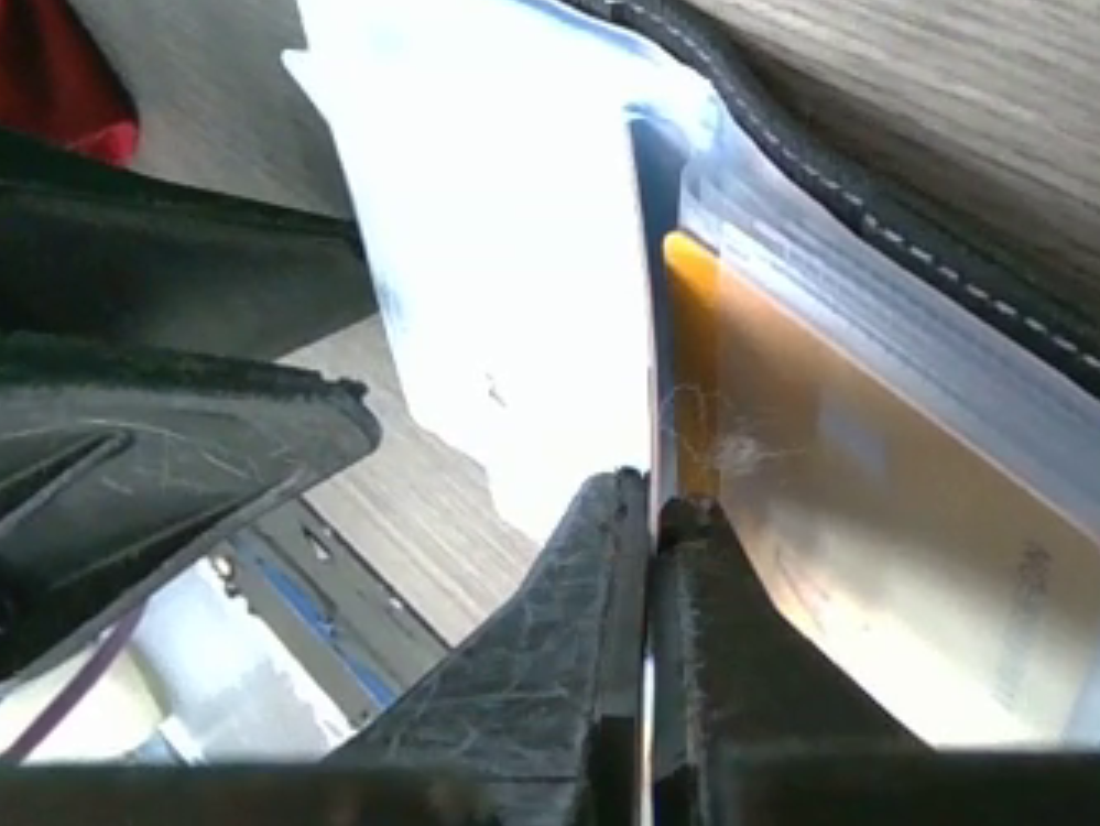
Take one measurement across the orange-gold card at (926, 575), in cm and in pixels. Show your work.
Physical size: about 5.3 cm
Endpoints: (671, 386), (1077, 687)
Size in pixels = sqrt((1077 - 671)^2 + (687 - 386)^2) = 505 px
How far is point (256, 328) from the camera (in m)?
0.242
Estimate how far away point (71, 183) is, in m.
0.231
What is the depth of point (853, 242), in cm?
13.0
